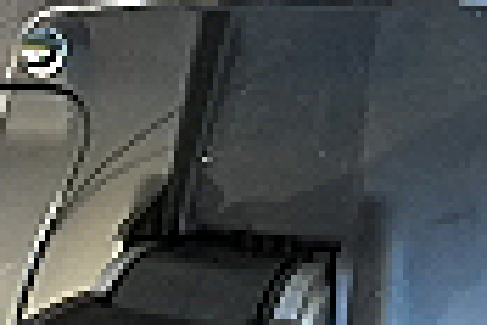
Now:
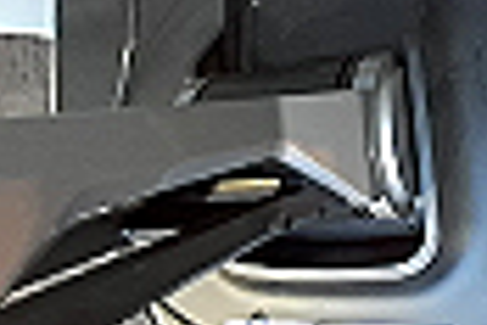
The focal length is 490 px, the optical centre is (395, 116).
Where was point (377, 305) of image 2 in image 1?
out of view
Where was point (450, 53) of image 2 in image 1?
[381, 267]
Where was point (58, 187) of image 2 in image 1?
out of view
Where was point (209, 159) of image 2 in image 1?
out of view
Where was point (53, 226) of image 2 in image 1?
out of view
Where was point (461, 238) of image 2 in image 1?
out of view
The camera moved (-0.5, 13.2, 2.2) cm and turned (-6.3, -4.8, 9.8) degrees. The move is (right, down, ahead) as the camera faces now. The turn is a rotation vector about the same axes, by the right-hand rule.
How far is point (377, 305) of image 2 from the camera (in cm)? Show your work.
Match in image 1: out of view, so can't triangulate
Depth by eye ≈ 41.2 cm
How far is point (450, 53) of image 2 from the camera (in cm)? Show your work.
Match in image 1: (381, 267)
Lens distortion: small
Corrected for the turn = (381, 267) rotated by (6.3, 4.8, -9.8) degrees = (443, 207)
Parallax in y = 207 − 53 = 154 px
Pixels from centre = 207 − 116 = 91 px
Depth = (focal length × move down − pixels from centre × move ahead) ÷ parallax = (490 × 13.2 − 91 × 2.2) ÷ 154 = (6468 − 200.2) ÷ 154 = 6267.8 ÷ 154 = 40.7 cm
